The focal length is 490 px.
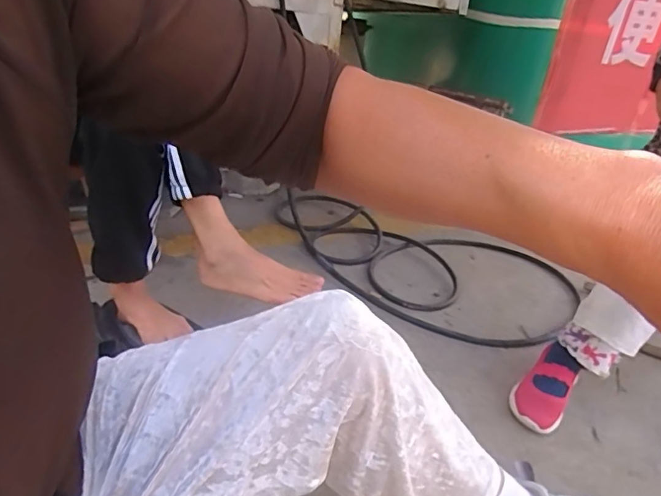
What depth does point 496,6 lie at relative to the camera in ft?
5.58

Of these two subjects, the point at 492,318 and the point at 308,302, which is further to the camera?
the point at 492,318

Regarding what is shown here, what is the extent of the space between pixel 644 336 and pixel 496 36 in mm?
1309

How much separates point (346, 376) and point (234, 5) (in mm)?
336

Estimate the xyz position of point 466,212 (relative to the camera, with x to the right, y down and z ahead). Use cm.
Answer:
(7.0, -1.8, 25.2)

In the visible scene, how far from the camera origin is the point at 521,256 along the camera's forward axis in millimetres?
1459

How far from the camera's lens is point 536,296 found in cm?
129.8

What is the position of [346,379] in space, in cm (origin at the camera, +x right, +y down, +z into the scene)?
(1.5, 12.7, 47.7)

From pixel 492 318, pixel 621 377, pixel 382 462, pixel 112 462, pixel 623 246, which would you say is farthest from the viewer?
pixel 492 318

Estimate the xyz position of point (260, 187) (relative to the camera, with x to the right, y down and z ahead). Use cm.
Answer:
(-22.7, -19.6, 160.9)

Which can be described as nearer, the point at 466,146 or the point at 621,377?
the point at 466,146

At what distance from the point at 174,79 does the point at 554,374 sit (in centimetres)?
92.2

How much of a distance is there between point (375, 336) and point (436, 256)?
93.7 centimetres

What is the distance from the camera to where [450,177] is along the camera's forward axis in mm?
256

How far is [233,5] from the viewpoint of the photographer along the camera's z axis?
269 millimetres

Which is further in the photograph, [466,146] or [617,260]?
[466,146]

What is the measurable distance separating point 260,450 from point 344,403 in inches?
3.59

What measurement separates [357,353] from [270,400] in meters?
0.09

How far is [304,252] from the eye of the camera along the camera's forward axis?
53.27 inches

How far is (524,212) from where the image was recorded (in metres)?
0.22

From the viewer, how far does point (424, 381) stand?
571 millimetres

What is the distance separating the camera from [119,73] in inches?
9.79

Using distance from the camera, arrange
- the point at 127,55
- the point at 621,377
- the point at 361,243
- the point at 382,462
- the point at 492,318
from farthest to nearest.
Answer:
the point at 361,243, the point at 492,318, the point at 621,377, the point at 382,462, the point at 127,55
